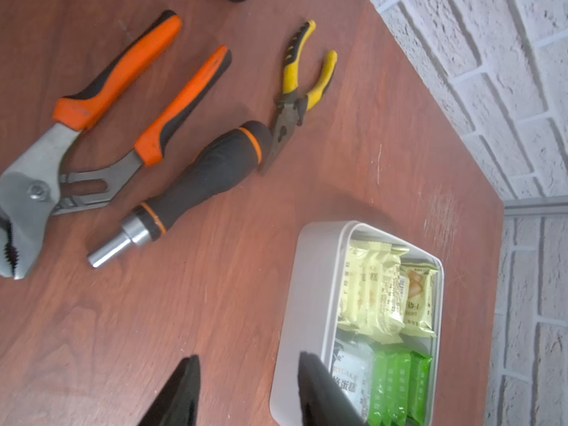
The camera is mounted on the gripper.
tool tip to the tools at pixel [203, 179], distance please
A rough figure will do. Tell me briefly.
The distance separating the tools at pixel [203, 179] from the fingertips is 12 cm.
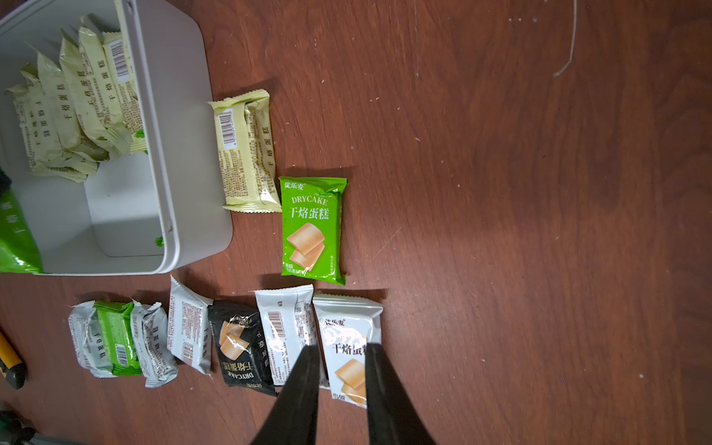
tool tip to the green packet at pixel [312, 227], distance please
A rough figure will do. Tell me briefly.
The distance separating the green packet at pixel [312, 227] from the fingertips is 10 cm.
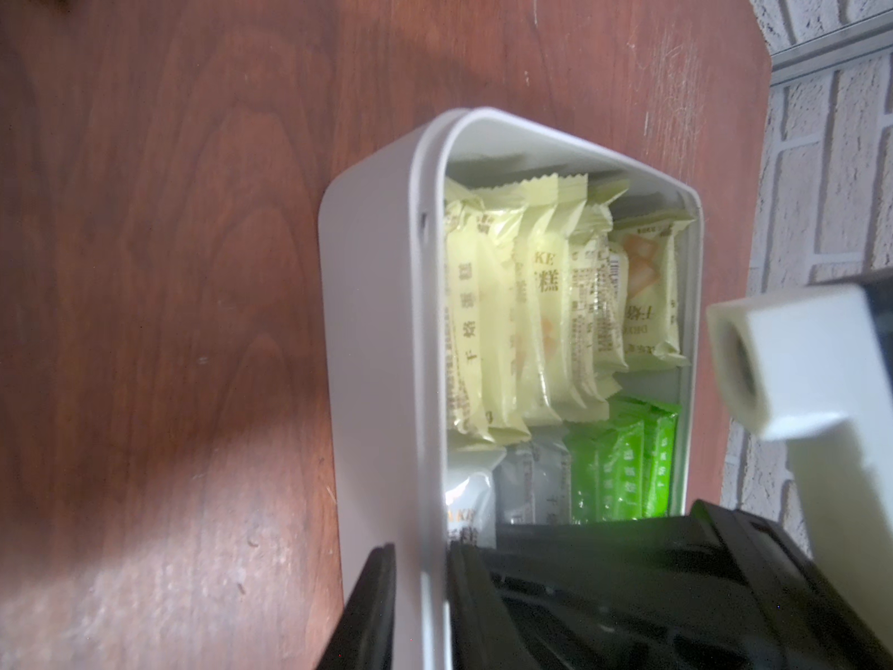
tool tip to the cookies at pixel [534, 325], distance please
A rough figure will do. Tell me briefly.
The distance separating the cookies at pixel [534, 325] from the fingertips is 8 cm.
